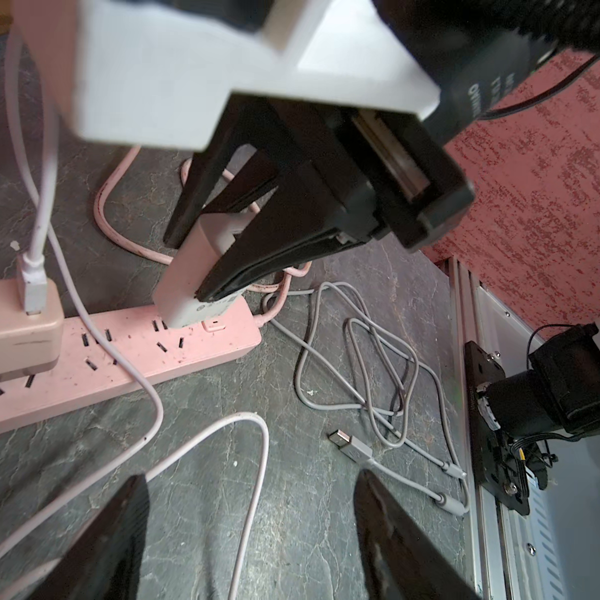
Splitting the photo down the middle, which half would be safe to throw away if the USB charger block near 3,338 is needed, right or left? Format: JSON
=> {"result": "right"}
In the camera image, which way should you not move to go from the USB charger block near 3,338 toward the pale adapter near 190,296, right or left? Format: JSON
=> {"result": "left"}
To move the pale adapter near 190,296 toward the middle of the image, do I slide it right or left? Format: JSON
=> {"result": "right"}
